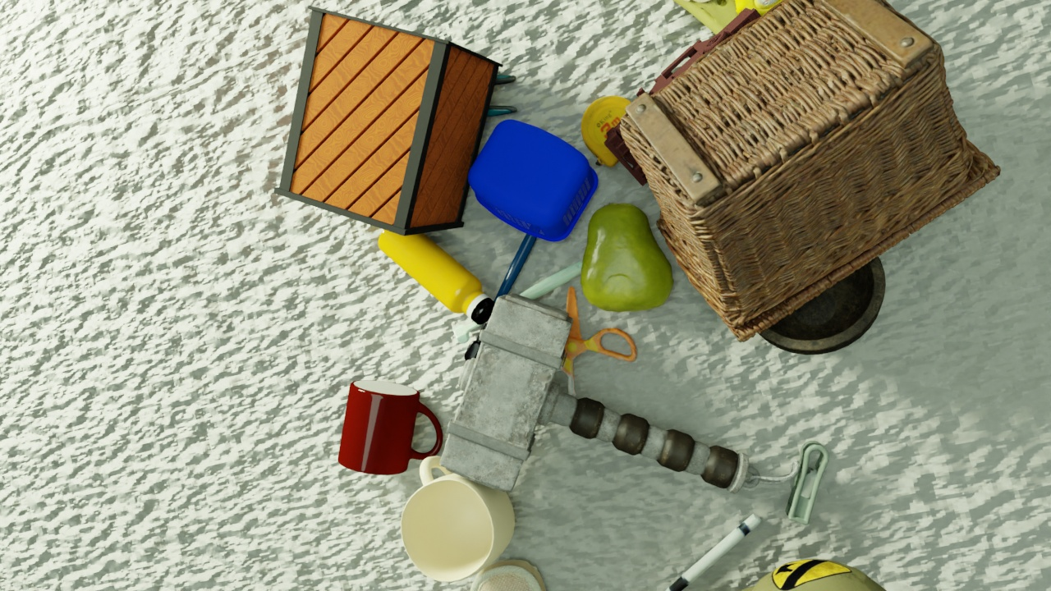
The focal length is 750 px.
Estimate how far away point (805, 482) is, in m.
0.690
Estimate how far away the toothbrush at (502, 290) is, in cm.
78.6
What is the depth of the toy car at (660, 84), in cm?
69.5
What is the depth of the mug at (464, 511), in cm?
75.3
